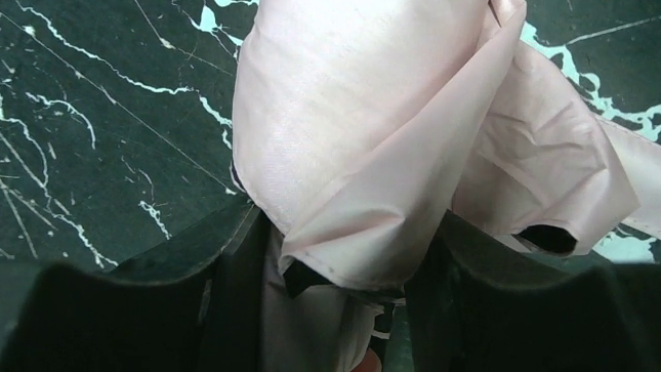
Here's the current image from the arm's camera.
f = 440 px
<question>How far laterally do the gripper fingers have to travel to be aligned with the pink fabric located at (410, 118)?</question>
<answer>The sideways correction needed to align the end effector with the pink fabric is 0.017 m to the right.</answer>
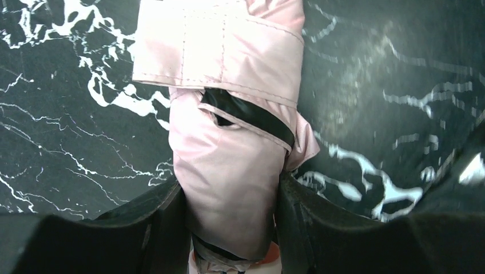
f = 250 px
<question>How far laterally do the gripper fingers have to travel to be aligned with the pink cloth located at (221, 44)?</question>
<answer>The sideways correction needed to align the end effector with the pink cloth is 0.004 m to the left.</answer>
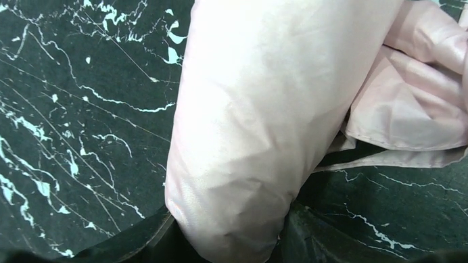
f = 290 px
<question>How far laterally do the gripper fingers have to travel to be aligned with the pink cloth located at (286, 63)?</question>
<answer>The sideways correction needed to align the end effector with the pink cloth located at (286, 63) is 0.017 m to the right.</answer>
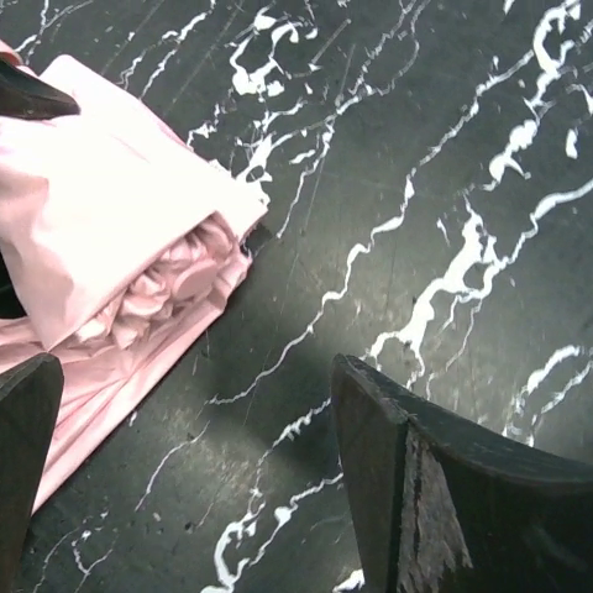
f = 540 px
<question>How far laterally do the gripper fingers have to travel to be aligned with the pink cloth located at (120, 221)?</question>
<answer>The sideways correction needed to align the end effector with the pink cloth is 0.023 m to the left.</answer>
